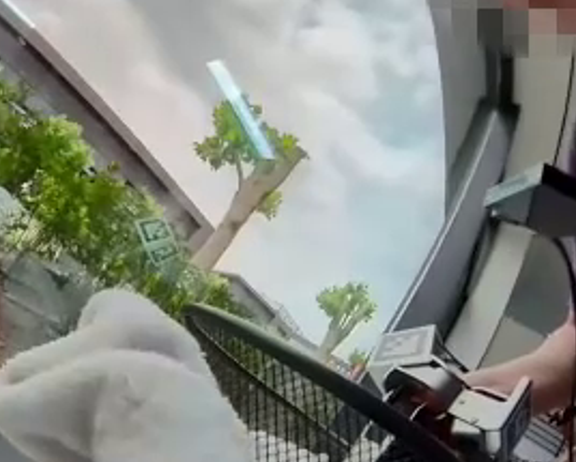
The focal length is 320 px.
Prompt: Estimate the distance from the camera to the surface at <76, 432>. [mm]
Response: around 62 millimeters

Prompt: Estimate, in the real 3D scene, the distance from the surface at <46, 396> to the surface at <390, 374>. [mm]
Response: around 285 millimeters

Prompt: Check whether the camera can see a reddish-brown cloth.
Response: no

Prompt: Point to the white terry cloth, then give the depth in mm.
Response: <134, 426>, 64 millimeters

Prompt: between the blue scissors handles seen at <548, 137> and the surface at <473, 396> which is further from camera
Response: No blue scissors handles in view, so I can't say.

